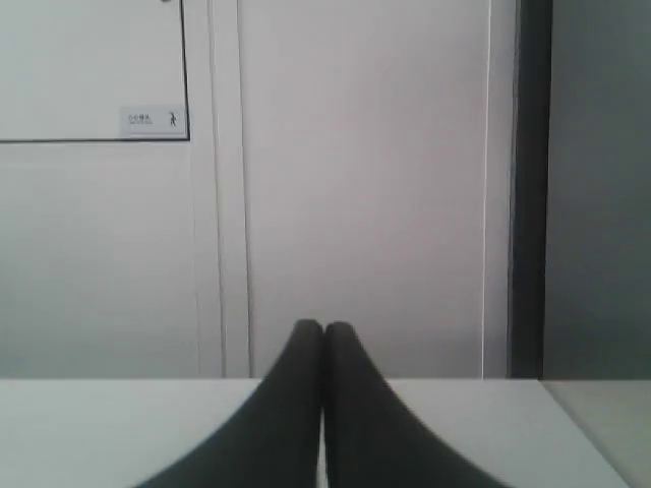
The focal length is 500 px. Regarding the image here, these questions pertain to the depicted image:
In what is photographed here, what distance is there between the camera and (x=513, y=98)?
915mm

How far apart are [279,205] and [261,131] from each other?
0.143 metres

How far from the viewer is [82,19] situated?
3.110ft

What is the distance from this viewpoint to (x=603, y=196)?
2.555 feet

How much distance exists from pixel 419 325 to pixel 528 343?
198 millimetres

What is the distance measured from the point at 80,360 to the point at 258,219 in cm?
45.4

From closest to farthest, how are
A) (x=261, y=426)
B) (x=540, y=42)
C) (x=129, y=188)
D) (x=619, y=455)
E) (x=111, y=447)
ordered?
(x=261, y=426), (x=619, y=455), (x=111, y=447), (x=540, y=42), (x=129, y=188)

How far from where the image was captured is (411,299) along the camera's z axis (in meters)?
0.949

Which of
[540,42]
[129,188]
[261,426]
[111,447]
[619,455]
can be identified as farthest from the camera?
[129,188]

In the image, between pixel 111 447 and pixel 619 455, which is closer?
pixel 619 455

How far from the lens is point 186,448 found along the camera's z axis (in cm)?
59.2

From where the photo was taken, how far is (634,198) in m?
0.723

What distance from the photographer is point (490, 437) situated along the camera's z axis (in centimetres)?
58.5

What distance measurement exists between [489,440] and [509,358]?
1.323 ft

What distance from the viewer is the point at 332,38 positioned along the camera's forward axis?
3.034 feet

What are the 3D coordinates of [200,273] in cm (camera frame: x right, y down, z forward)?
(-23.8, 9.8, 96.7)

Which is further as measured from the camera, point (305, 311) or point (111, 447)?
point (305, 311)

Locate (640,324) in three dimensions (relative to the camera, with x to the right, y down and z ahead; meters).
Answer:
(0.453, 0.146, 0.726)

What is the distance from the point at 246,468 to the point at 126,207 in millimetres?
981

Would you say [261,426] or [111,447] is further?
[111,447]

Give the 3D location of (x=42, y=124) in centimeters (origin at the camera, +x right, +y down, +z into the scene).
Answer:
(-54.0, -18.9, 96.8)

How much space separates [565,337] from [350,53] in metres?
0.634

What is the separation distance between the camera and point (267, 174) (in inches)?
37.39
